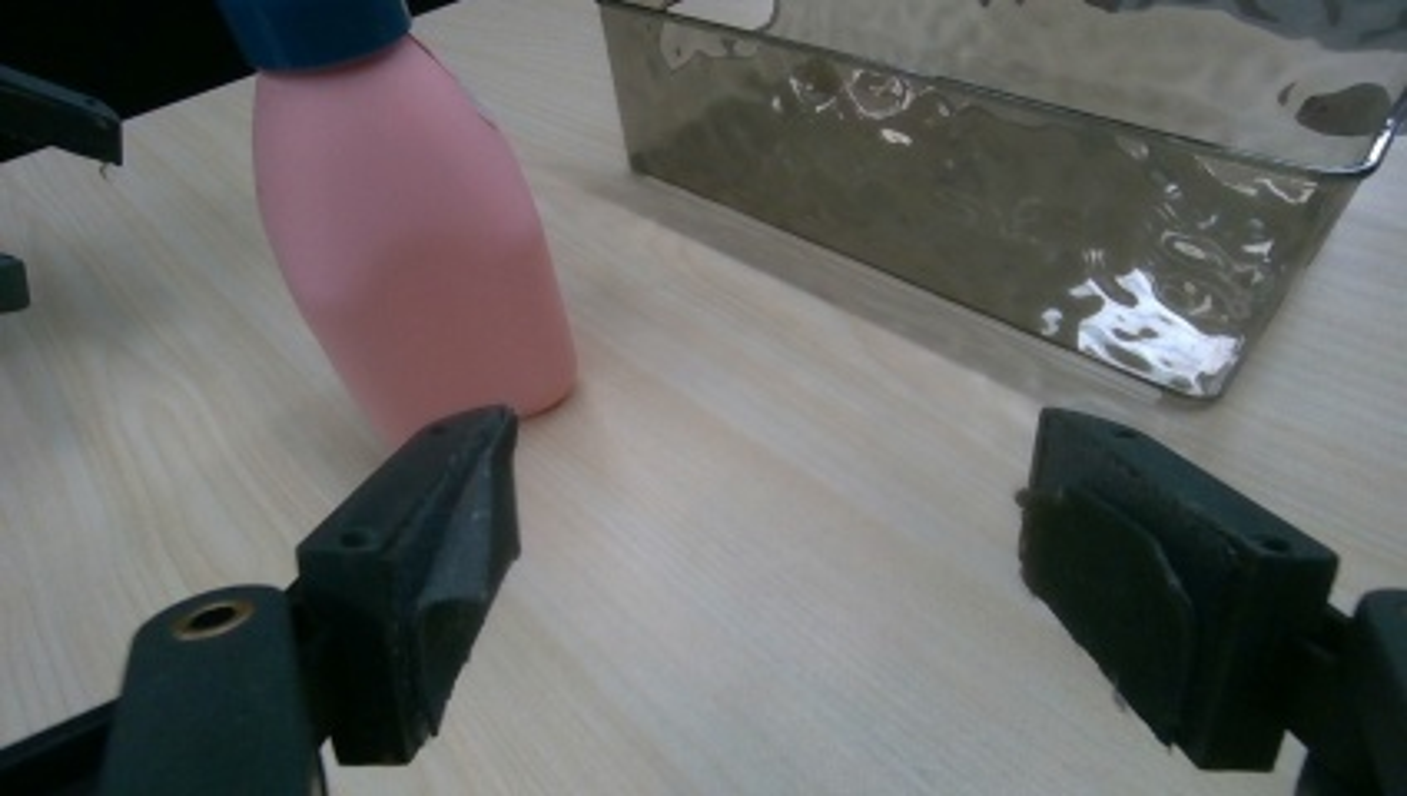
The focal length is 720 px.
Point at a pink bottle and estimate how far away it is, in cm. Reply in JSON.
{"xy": [403, 227], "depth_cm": 17.4}
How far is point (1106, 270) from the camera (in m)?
0.206
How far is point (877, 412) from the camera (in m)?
0.223
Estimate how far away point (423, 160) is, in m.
0.170
